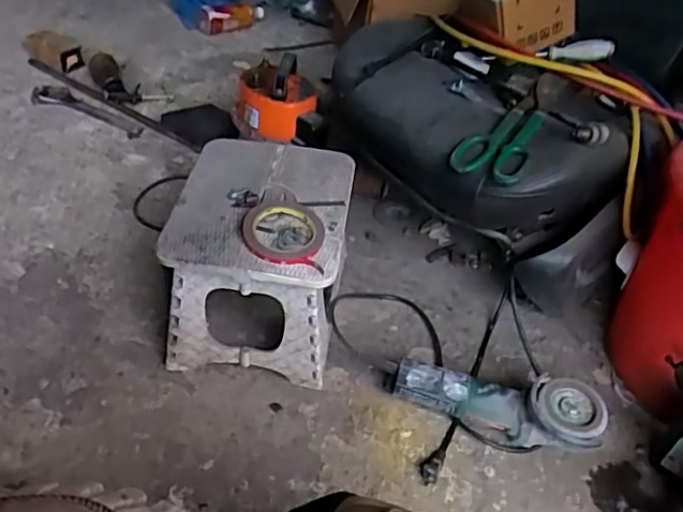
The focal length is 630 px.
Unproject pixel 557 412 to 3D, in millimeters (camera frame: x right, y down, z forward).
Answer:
(285, 207, 833)

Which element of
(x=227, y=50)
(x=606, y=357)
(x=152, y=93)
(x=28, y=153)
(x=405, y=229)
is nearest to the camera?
(x=606, y=357)

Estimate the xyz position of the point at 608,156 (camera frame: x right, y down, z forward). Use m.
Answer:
(0.363, -0.135, 0.853)

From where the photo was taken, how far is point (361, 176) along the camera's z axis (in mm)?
1281

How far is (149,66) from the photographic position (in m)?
1.764

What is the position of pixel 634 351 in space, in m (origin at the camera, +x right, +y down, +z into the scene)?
(0.440, 0.144, 0.948)

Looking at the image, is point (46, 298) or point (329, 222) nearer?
point (329, 222)

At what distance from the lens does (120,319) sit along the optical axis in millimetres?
1028

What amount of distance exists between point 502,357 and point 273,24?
1.536 meters

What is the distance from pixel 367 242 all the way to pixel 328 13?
2.988 ft

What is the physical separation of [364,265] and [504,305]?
259 millimetres

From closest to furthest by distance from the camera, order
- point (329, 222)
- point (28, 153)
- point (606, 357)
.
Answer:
point (329, 222) → point (606, 357) → point (28, 153)

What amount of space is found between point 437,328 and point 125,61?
1.179 metres

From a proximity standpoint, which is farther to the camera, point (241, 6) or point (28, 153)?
point (241, 6)

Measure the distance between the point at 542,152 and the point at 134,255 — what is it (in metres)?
0.712

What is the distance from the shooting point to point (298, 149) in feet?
3.305

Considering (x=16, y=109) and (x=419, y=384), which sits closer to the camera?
(x=419, y=384)

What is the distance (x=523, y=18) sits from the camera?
2.978 ft

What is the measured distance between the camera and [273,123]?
4.130ft

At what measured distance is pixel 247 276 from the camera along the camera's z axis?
2.620ft

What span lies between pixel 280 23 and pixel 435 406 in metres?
1.574

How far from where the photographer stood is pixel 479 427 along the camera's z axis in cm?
89.2

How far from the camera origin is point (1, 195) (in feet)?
4.074
